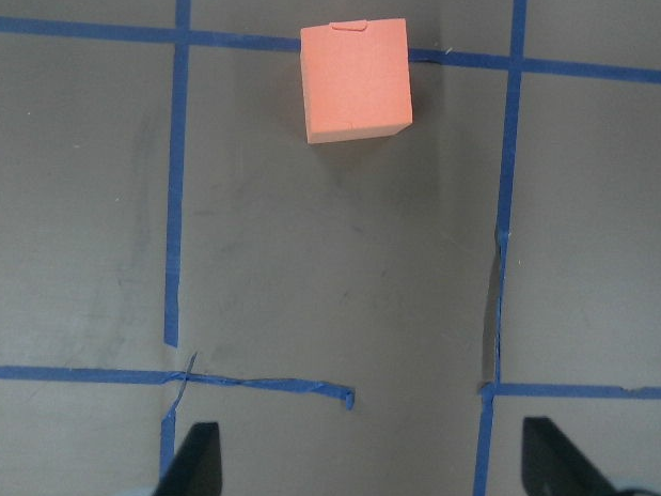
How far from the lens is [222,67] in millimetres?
344

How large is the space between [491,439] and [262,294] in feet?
0.692

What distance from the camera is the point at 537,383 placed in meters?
0.382

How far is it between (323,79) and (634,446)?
371 millimetres

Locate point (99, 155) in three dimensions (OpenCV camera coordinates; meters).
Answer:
(-0.159, -0.064, 0.343)

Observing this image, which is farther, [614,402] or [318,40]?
[614,402]

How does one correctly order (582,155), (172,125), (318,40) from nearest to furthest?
(318,40) < (172,125) < (582,155)

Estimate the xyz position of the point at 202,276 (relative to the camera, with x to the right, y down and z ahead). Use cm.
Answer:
(-9.2, 2.0, 35.6)

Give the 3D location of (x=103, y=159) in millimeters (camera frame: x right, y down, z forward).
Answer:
(-157, -61, 343)

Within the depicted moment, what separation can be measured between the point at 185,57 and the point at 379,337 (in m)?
0.242

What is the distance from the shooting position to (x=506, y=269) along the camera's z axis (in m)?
0.372

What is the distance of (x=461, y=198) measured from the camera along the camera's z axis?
0.365 metres

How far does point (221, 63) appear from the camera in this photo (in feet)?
1.127

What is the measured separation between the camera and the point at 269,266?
0.359 meters

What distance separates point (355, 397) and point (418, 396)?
1.90 inches

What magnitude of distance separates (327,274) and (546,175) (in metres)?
0.178

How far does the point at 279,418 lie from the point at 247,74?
25.0cm

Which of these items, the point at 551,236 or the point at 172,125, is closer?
the point at 172,125

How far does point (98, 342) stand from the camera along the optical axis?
354 millimetres

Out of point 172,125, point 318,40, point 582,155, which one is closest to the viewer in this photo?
point 318,40

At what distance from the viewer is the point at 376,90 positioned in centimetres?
29.8

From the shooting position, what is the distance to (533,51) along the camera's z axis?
0.359 metres
